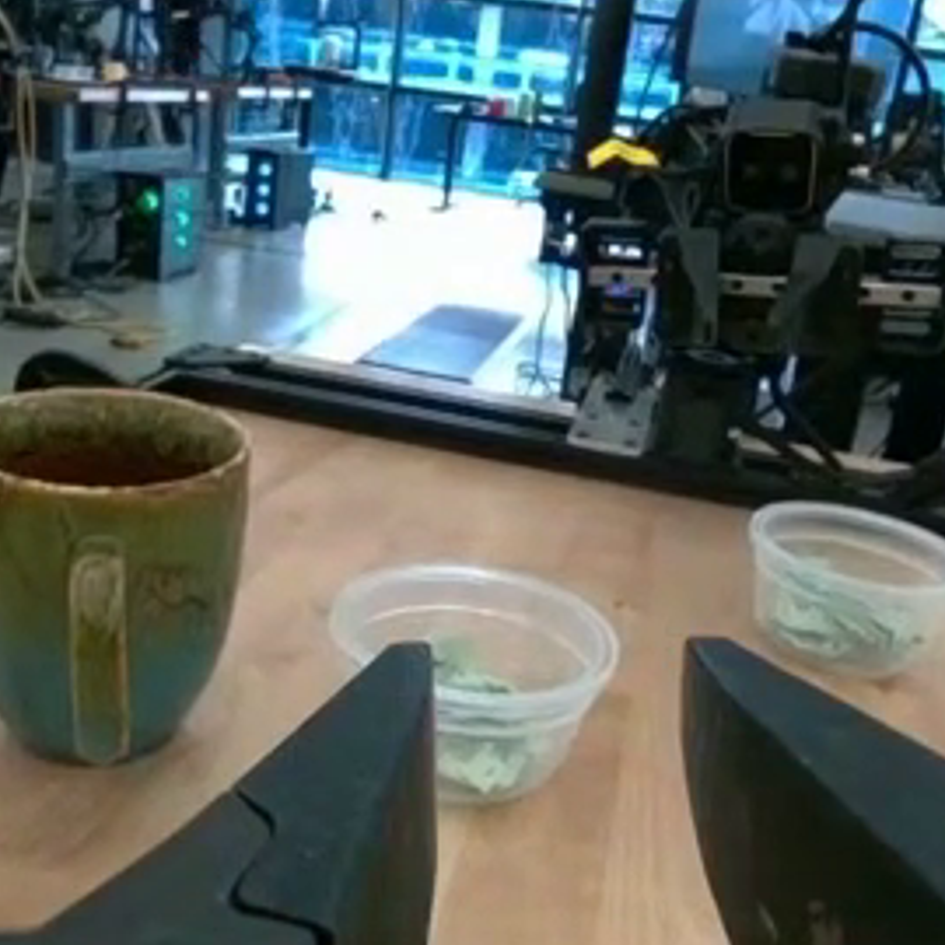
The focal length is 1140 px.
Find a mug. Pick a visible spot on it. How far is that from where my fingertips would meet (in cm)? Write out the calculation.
Where the fingertips would meet: pixel (552, 676), depth ≈ 11.0 cm
Mug: pixel (54, 565), depth ≈ 34.4 cm
Forward = object depth - fingertip depth = 34.4 - 11.0 = 23.4 cm
Right of the fingertips ≈ -12.9 cm
Down from the fingertips ≈ 0.7 cm
Straight-line distance = √(forward² + right² + down²) = √(23.4² + (-12.9)² + 0.7²) = 26.7 cm
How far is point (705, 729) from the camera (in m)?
0.098
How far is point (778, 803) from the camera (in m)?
0.082
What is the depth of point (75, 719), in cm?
36.8
